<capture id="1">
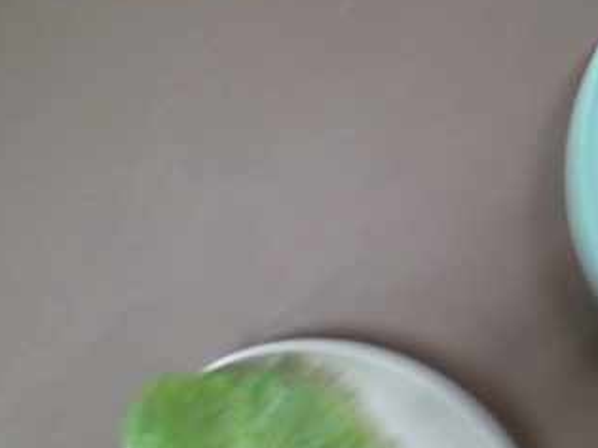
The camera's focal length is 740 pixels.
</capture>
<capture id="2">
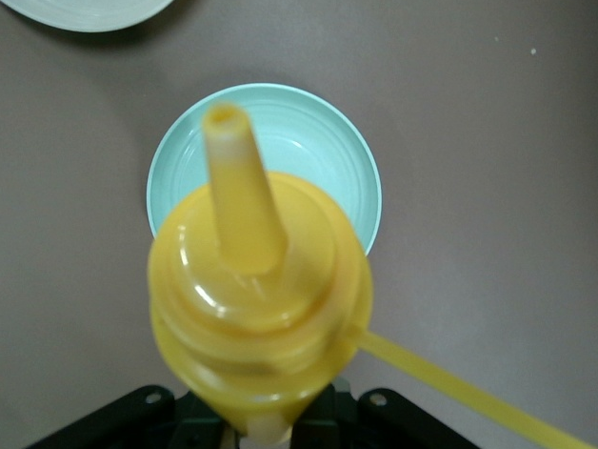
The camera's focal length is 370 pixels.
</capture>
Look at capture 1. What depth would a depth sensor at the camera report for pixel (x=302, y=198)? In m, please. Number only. 0.330
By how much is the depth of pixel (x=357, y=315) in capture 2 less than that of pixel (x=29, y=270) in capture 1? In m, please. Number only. 0.251
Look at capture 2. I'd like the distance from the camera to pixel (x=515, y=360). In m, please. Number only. 0.395
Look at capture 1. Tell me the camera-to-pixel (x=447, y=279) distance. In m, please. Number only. 0.315
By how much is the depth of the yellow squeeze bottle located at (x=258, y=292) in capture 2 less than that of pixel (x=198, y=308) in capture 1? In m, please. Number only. 0.244
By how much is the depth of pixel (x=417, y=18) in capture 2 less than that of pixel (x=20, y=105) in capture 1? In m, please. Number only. 0.053
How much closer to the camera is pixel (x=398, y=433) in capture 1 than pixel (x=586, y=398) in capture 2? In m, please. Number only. 0.095
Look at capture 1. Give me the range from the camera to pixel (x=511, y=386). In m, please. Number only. 0.309
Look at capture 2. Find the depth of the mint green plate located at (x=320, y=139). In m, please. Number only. 0.319
